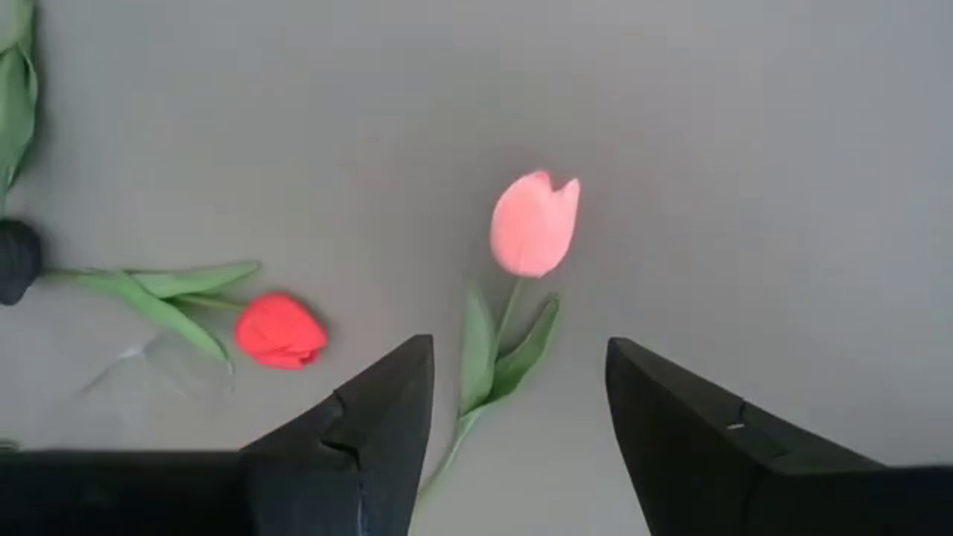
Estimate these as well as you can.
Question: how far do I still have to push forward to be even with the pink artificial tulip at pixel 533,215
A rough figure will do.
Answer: 4 inches

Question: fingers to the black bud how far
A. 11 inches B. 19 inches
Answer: A

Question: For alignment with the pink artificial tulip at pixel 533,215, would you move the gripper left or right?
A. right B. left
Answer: A

